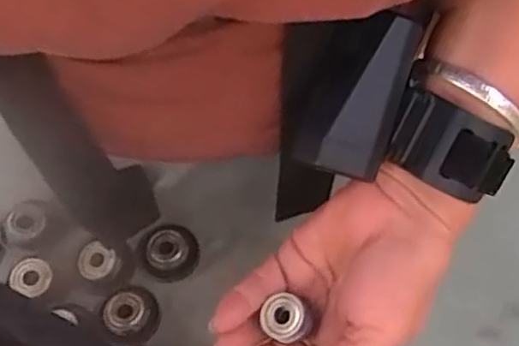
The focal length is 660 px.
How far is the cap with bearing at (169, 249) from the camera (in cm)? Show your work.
Opposite edges: (137, 252), (200, 252)
Actual span ≈ 3.5 cm
Span in pixels = 200 − 137 = 63 px
Distance = focal length × actual span / span in pixels = 660 × 3.5 / 63 = 36.7 cm
